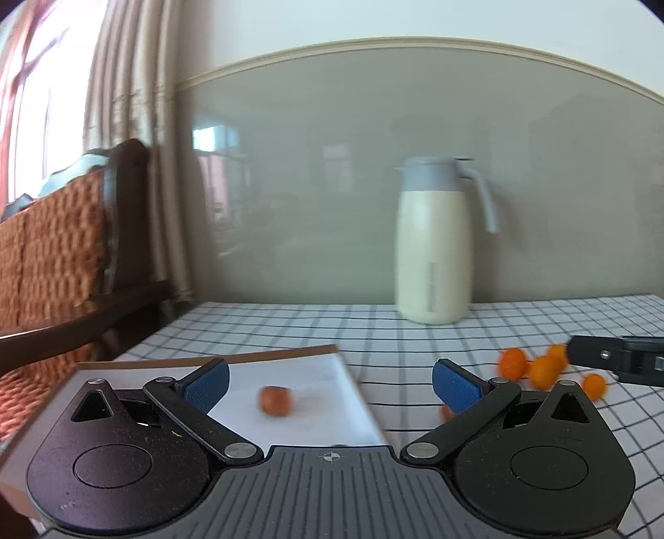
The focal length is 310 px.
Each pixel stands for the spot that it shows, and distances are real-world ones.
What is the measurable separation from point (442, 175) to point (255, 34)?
587 millimetres

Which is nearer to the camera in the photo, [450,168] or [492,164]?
[450,168]

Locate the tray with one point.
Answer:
(291, 357)

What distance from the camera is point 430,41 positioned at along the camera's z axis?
19.20 inches

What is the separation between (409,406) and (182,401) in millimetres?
266

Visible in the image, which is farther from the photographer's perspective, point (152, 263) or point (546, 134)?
point (152, 263)

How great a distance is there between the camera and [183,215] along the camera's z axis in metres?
0.680

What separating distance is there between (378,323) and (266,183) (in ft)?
1.225

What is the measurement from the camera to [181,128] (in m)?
0.629

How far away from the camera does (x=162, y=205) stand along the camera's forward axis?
0.635 metres

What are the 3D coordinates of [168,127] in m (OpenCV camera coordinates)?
(-0.387, -0.374, 0.589)

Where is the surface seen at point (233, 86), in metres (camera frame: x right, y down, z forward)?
(-0.230, -0.463, 0.587)

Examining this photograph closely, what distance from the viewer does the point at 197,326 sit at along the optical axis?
539 millimetres

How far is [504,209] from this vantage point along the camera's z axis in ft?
1.803

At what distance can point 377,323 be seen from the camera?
0.518m

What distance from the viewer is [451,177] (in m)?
0.444

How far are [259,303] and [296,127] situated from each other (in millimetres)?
400

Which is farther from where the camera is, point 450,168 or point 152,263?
point 152,263
